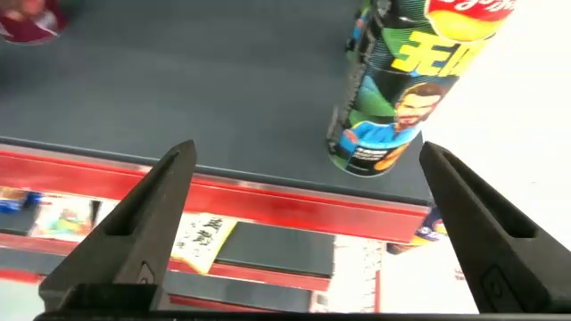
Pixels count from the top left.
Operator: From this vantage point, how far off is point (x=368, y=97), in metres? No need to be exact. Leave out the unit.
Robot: 0.17
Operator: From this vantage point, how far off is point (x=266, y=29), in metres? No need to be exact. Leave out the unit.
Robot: 0.33
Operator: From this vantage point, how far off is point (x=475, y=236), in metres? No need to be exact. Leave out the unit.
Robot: 0.08
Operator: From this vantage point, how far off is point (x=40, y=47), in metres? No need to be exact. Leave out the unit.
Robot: 0.30
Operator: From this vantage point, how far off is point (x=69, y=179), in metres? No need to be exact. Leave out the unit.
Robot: 0.25
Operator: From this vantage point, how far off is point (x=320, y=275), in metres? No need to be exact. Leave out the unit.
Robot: 0.59
